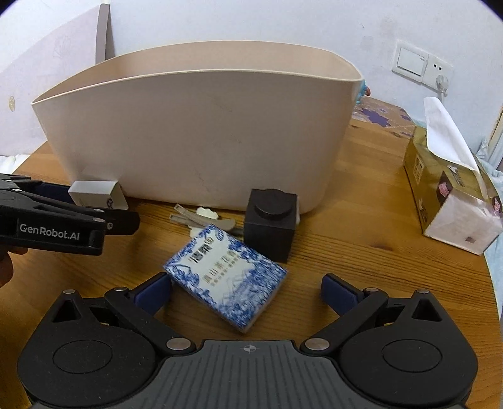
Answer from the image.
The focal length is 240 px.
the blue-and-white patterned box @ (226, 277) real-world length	60 millimetres
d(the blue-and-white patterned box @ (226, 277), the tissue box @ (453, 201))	192 millimetres
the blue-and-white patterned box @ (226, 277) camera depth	130 millimetres
